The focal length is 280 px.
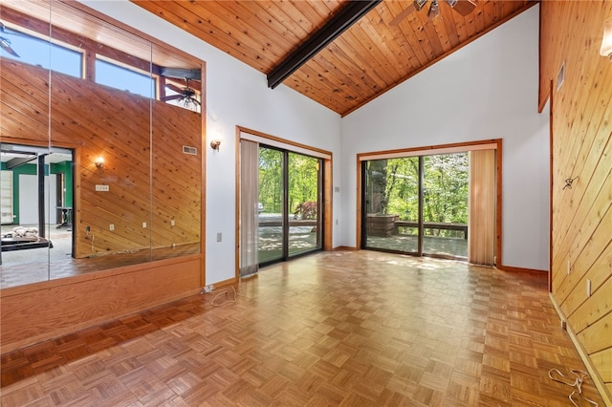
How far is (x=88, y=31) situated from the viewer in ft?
8.98

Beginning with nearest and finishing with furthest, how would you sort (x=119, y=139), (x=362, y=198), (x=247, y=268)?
(x=119, y=139)
(x=247, y=268)
(x=362, y=198)

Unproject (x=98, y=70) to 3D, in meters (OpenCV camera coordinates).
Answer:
(-2.14, -1.37, 2.85)

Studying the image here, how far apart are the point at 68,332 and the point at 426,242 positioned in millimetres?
5607

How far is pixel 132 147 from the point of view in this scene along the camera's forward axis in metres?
3.14

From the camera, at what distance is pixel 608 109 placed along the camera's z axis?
1.80 meters

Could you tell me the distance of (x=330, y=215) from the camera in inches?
249

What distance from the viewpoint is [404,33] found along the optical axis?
14.6 feet

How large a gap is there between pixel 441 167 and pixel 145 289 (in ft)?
17.6

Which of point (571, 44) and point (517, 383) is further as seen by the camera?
point (571, 44)

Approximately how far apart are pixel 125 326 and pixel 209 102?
2771 mm

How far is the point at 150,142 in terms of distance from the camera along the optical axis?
330cm

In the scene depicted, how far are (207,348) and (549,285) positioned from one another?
4034 mm

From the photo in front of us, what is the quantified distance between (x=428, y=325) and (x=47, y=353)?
3285 millimetres

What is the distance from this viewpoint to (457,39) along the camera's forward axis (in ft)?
16.4

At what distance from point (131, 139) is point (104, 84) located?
59cm

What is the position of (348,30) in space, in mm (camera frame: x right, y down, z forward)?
(627, -2556, 4078)

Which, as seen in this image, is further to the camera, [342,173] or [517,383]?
[342,173]

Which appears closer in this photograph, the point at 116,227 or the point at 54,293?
the point at 54,293

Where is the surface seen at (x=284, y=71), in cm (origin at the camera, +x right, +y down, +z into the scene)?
(-33, -205, 429)

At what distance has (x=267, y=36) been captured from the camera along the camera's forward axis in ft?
12.3

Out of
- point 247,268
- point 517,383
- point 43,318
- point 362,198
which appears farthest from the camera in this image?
point 362,198

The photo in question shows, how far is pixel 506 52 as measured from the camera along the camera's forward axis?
4.77 m
